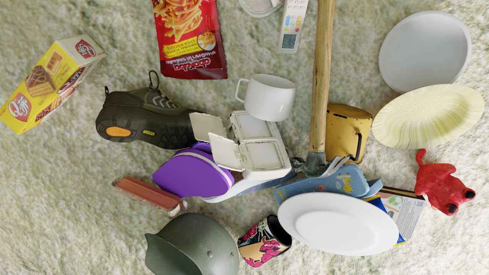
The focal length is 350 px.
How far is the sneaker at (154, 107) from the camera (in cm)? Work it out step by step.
Edges: (99, 112), (203, 112)
Actual size parallel to the image plane: about 21.5 cm
Apparent size = 203 - 99 = 104 px
Distance = focal length * actual size / apparent size = 350 * 21.5 / 104 = 72.4 cm
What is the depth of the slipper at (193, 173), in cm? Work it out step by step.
Edges: (152, 177), (233, 177)
Actual size parallel to the image plane: about 17.1 cm
Apparent size = 233 - 152 = 81 px
Distance = focal length * actual size / apparent size = 350 * 17.1 / 81 = 73.9 cm
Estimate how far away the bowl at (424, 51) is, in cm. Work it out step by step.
Edges: (379, 50), (471, 50)
Actual size parallel to the image plane: about 16.4 cm
Apparent size = 471 - 379 = 92 px
Distance = focal length * actual size / apparent size = 350 * 16.4 / 92 = 62.4 cm
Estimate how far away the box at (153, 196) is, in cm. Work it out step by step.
Edges: (114, 179), (184, 211)
Actual size parallel to the image plane: about 17.4 cm
Apparent size = sqrt((184 - 114)^2 + (211 - 179)^2) = 77 px
Distance = focal length * actual size / apparent size = 350 * 17.4 / 77 = 79.1 cm
